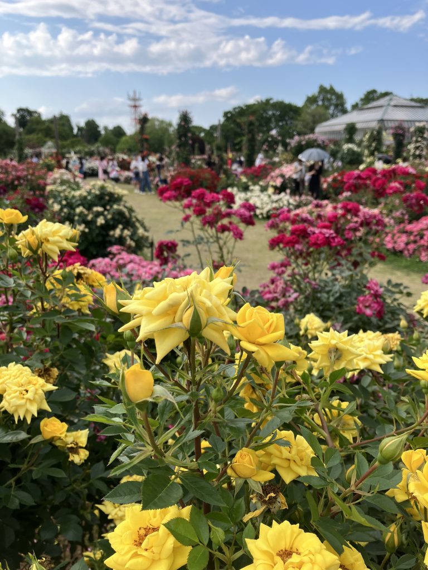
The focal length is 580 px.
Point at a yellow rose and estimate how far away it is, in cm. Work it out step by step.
Position in the image: (181, 310)
Opposite edges: (118, 330), (228, 304)
Apparent size = √((228 − 118)² + (330 − 304)²) = 113 px
Physical size ≈ 8.4 cm
Depth = focal length × physical size ÷ apparent size = 580 × 8.4 ÷ 113 = 43.1 cm
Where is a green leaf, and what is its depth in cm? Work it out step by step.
Position in the image: (202, 490)
Opposite edges: (180, 475), (224, 505)
Apparent size = √((224 − 180)² + (505 − 475)²) = 53 px
Physical size ≈ 4.0 cm
Depth = focal length × physical size ÷ apparent size = 580 × 4.0 ÷ 53 = 43.8 cm
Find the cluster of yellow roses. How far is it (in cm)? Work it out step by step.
Position in the image: (66, 438)
Opposite edges: (42, 420), (88, 456)
Apparent size = √((88 − 42)² + (456 − 420)²) = 58 px
Physical size ≈ 6.4 cm
Depth = focal length × physical size ÷ apparent size = 580 × 6.4 ÷ 58 = 64.0 cm
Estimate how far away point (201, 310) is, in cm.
42.7
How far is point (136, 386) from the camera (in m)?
0.418
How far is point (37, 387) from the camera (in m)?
0.586
